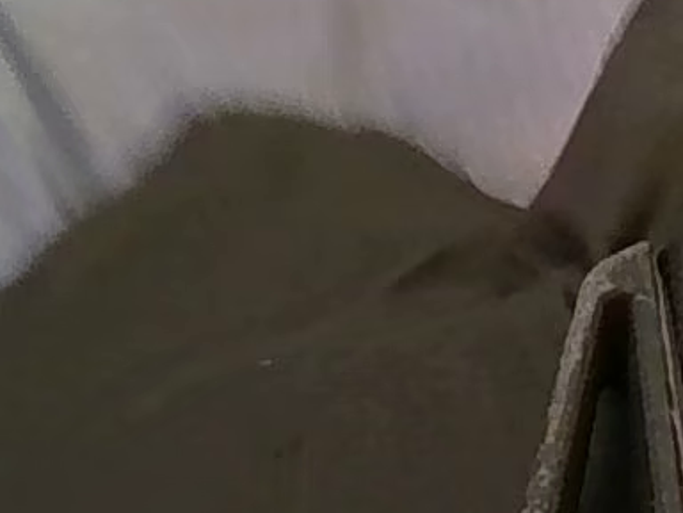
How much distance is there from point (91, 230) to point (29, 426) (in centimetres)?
4.6

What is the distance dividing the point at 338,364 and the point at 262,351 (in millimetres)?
18

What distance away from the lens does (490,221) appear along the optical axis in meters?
0.255

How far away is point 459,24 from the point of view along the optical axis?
0.276 metres

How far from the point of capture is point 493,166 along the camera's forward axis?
10.42 inches

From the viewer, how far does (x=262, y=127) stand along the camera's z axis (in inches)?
10.90

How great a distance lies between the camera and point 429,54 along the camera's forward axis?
0.277 m

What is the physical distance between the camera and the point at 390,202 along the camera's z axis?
26.1 centimetres

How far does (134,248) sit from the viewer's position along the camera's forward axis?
0.273m

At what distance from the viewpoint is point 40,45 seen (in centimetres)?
30.2

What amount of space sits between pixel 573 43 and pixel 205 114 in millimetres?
89

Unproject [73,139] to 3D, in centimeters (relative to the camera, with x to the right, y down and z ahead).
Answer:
(-6.2, -2.8, 29.5)

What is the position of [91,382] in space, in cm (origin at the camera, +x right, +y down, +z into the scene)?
(-5.3, 2.8, 26.6)

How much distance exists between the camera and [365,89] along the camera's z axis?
0.918ft

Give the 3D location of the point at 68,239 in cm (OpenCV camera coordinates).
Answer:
(-6.1, -0.3, 28.1)

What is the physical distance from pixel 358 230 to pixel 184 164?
45 mm
